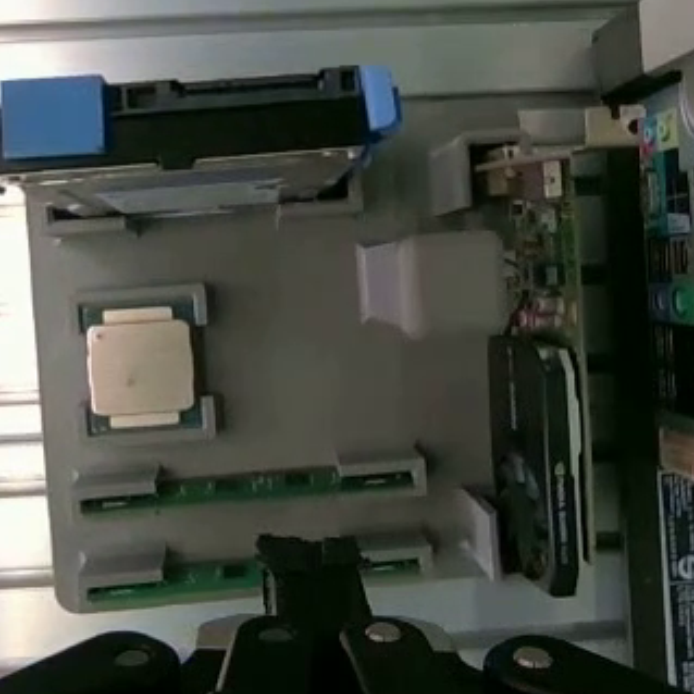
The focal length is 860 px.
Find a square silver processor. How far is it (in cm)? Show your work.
Location: (146, 366)
Endpoints: (137, 306), (145, 424)
Size in the image = √((145 - 137)² + (424 - 306)²) = 118 px
Physical size ≈ 4.9 cm
Depth = focal length × physical size / size in the image = 860 × 4.9 / 118 = 35.7 cm
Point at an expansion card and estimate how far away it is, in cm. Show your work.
Location: (542, 457)
Endpoints: (529, 154), (546, 589)
Size in the image = √((546 - 529)² + (589 - 154)²) = 435 px
Physical size ≈ 15.6 cm
Depth = focal length × physical size / size in the image = 860 × 15.6 / 435 = 30.8 cm
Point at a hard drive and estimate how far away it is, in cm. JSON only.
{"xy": [175, 131], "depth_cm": 22.3}
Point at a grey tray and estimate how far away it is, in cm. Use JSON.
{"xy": [292, 349], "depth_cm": 36.9}
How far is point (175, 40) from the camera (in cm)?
38.2
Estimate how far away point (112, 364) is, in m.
0.354
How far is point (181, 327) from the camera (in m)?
0.355
